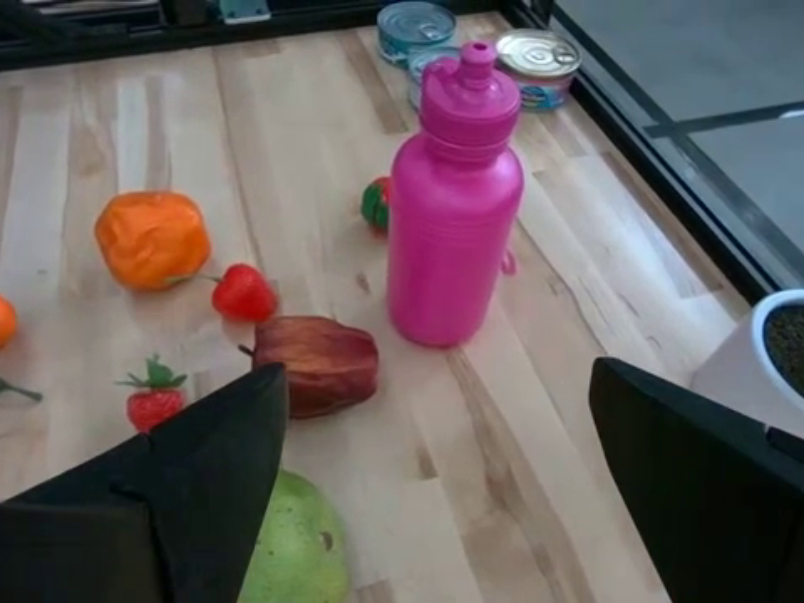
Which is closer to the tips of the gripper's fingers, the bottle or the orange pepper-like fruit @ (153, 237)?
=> bottle
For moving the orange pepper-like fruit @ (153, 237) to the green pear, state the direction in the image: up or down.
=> down
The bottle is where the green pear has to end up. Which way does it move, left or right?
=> right
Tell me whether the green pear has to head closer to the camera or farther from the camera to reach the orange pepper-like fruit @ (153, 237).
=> farther
